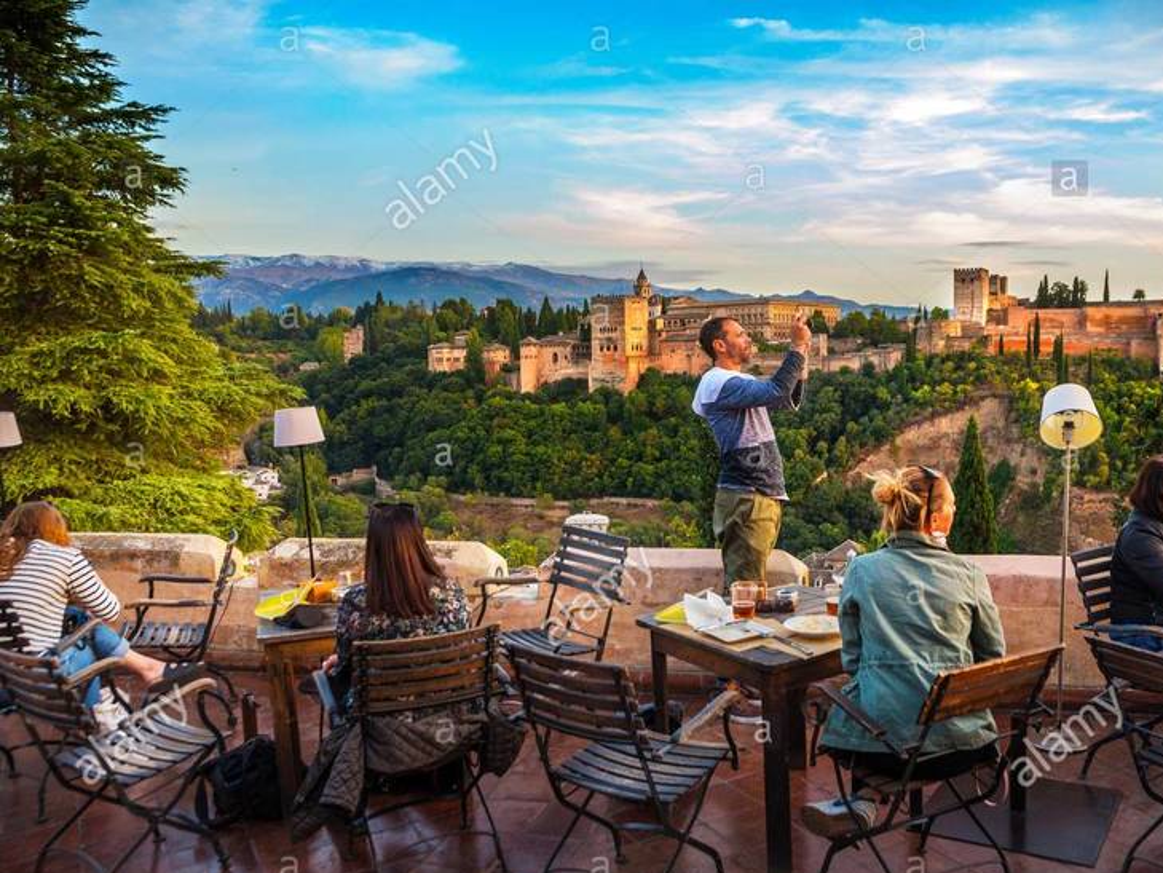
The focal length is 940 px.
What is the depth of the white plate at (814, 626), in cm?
310.5
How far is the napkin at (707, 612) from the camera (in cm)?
326.0
